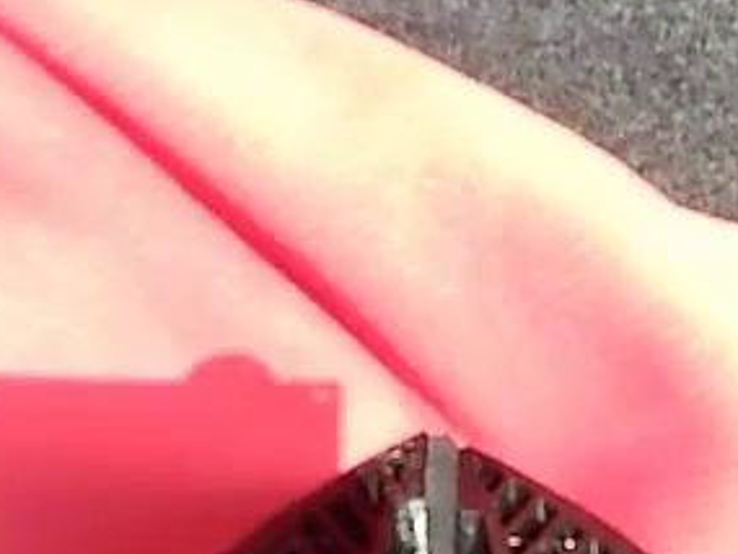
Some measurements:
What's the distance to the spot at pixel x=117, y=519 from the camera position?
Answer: 0.131 m.
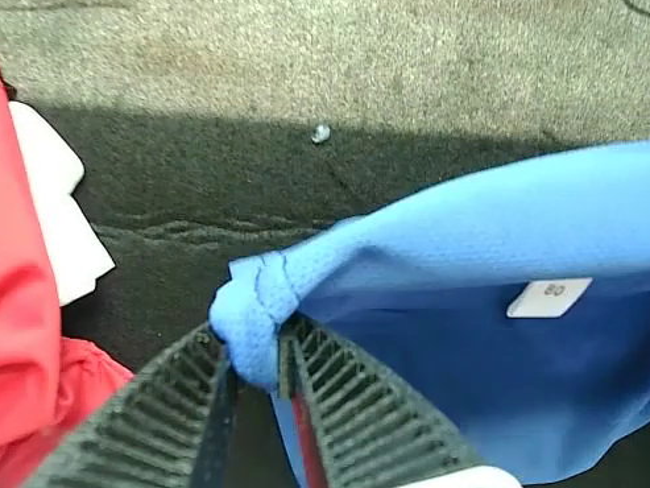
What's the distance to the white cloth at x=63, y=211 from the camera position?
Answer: 0.277 m.
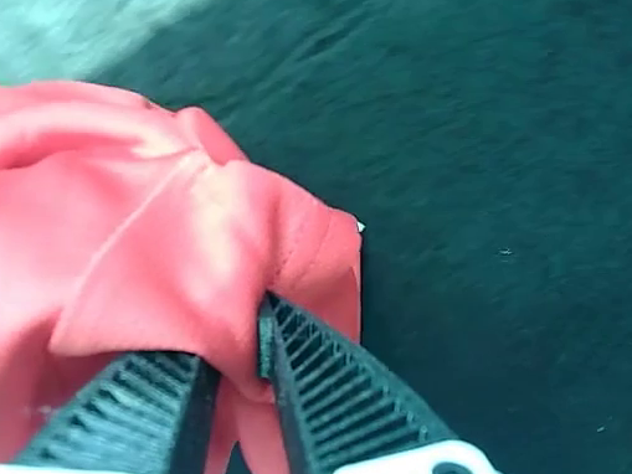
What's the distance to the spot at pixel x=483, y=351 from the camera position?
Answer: 0.256 m.
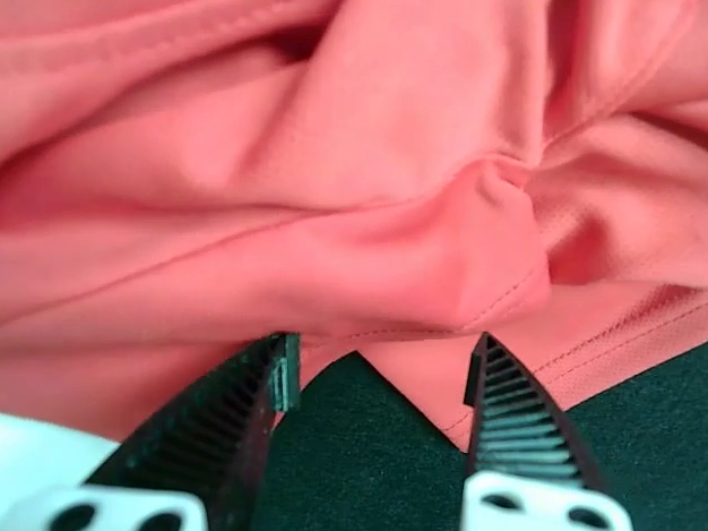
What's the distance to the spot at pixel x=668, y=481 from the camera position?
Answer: 0.232 m.
